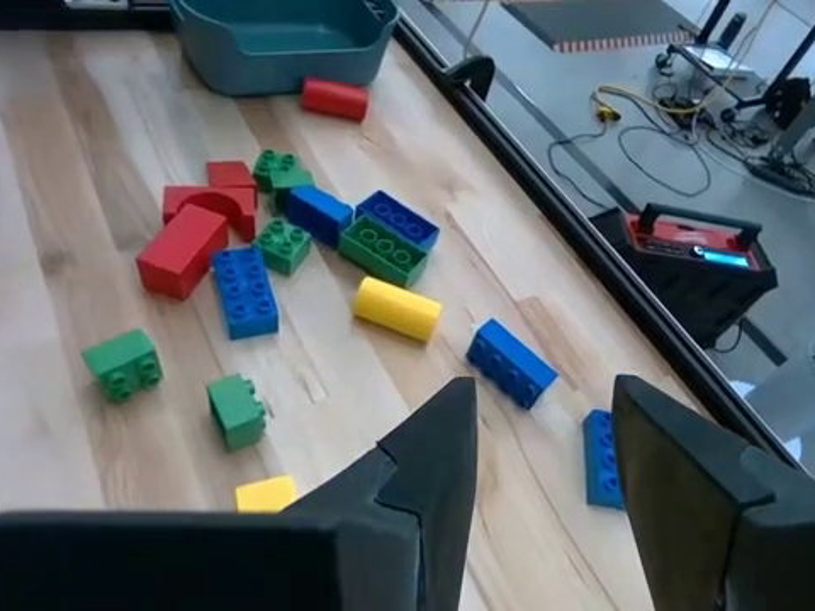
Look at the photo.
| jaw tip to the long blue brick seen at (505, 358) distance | 11 in |
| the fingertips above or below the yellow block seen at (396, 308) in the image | below |
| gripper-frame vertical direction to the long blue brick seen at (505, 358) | down |
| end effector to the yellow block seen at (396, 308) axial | 11 in |
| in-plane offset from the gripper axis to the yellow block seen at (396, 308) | 3 in to the left / 3 in down |
